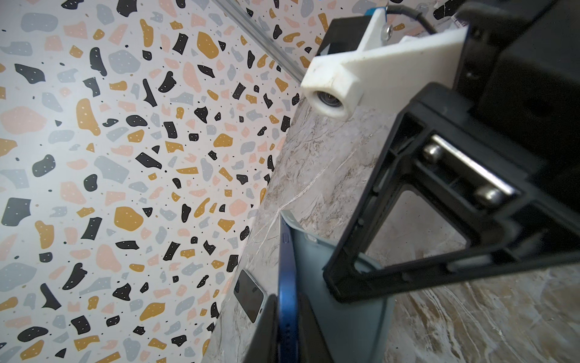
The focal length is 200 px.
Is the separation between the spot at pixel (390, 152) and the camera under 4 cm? no
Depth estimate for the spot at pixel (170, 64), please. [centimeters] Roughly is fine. 55 cm
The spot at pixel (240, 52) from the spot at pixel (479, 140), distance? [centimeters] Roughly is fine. 73 cm
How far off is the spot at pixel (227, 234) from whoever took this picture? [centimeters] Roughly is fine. 68 cm
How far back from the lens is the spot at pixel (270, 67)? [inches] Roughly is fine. 28 in
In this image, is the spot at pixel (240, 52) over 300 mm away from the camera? yes
